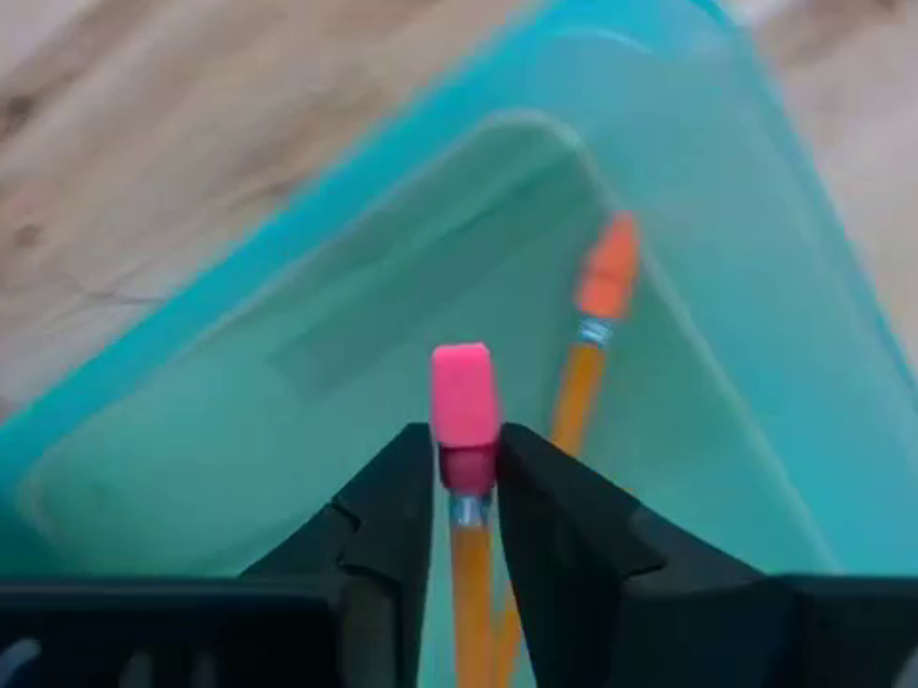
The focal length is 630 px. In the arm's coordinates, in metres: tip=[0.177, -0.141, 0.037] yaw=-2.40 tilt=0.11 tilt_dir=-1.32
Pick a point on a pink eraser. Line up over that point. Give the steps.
Pink eraser: pixel (465, 417)
Going straight down, the gripper lands at: (474, 455)
Offset right in the picture ≈ -0.003 m
Offset up in the picture ≈ 0.009 m
Picture right, in the arm's axes = (cos(yaw), sin(yaw)) = (cos(-2.40), sin(-2.40)) = (-0.737, -0.675)
Picture up, in the arm's axes = (-sin(yaw), cos(yaw)) = (0.675, -0.737)
Move = offset right × picture right + offset up × picture up = -0.003 × (-0.737, -0.675) + 0.009 × (0.675, -0.737) = (0.008, -0.005) m
Target = tip + move = (0.177, -0.141) + (0.008, -0.005) = (0.185, -0.146) m
Length of the move = √(0.008² + (-0.005)²) = 0.009 m
Lined up already (within 0.02 m)? 0.009 < 0.02, so yes
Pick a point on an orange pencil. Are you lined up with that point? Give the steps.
Orange pencil: pixel (608, 282)
Going straight down, the gripper lands at: (474, 455)
Offset right in the picture ≈ 0.041 m
Offset up in the picture ≈ 0.022 m
Picture right, in the arm's axes = (cos(yaw), sin(yaw)) = (cos(-2.40), sin(-2.40)) = (-0.737, -0.675)
Picture up, in the arm's axes = (-sin(yaw), cos(yaw)) = (0.675, -0.737)
Move = offset right × picture right + offset up × picture up = 0.041 × (-0.737, -0.675) + 0.022 × (0.675, -0.737) = (-0.015, -0.044) m
Target = tip + move = (0.177, -0.141) + (-0.015, -0.044) = (0.162, -0.185) m
Length of the move = √((-0.015)² + (-0.044)²) = 0.046 m
Lined up (within 0.02 m)? 0.046 ≥ 0.02, so no
